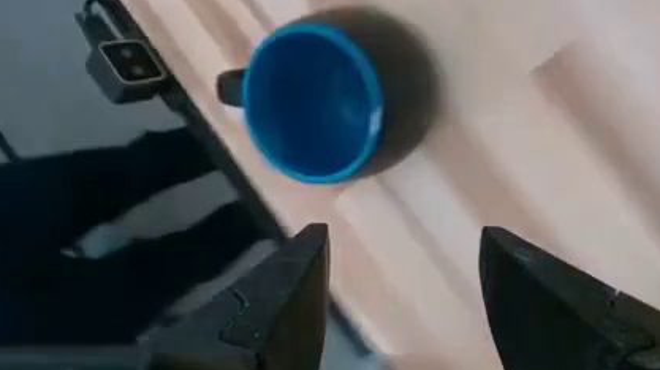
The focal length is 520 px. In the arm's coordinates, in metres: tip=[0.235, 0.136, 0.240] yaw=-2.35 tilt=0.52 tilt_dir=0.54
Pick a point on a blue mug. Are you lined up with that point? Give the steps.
Blue mug: at (312, 101)
Spot straight below the gripper: (562, 113)
Error right in the image: about -0.153 m
Error up in the image: about 0.000 m
Image right, in the arm's axes = (cos(yaw), sin(yaw)) = (cos(-2.35), sin(-2.35)) = (-0.703, -0.711)
Image up, in the arm's axes = (-sin(yaw), cos(yaw)) = (0.711, -0.703)
Move = error right * image right + error up * image up = -0.153 * (-0.703, -0.711) + 0.000 * (0.711, -0.703) = (0.108, 0.109) m
New position = tip + move = (0.235, 0.136) + (0.108, 0.109) = (0.343, 0.245) m
Length of the move = sqrt(0.108^2 + 0.109^2) = 0.153 m
Lined up (within 0.02 m)? 0.153 >= 0.02, so no
